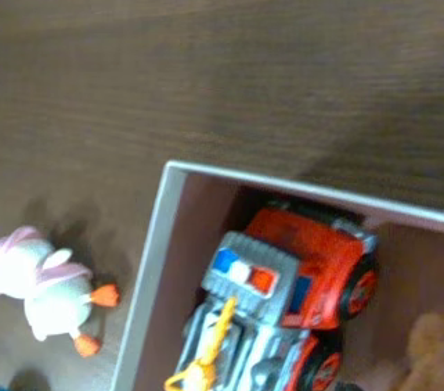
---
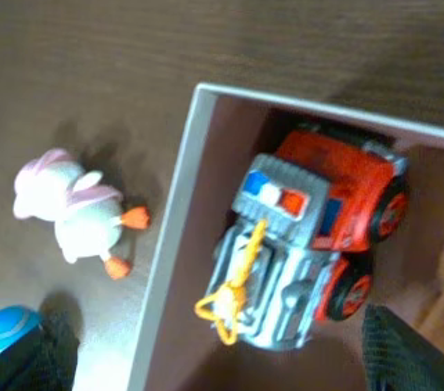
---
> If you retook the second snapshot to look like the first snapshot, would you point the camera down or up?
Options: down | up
up
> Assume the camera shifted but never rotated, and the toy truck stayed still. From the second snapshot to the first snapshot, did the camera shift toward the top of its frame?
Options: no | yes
yes
